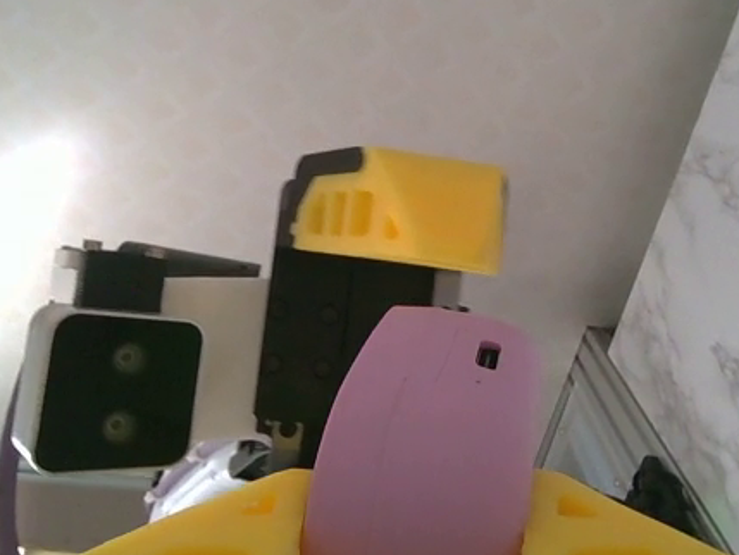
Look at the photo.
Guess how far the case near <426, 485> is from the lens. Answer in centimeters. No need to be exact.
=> Around 8 centimeters.
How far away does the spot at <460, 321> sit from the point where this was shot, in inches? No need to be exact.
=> Around 4 inches.
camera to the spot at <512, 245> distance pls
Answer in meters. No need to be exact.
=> Around 0.78 meters.
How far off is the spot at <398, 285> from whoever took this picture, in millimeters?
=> Around 201 millimeters.
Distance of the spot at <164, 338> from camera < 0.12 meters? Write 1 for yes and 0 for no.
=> 0
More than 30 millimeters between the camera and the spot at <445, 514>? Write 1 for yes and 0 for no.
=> 1
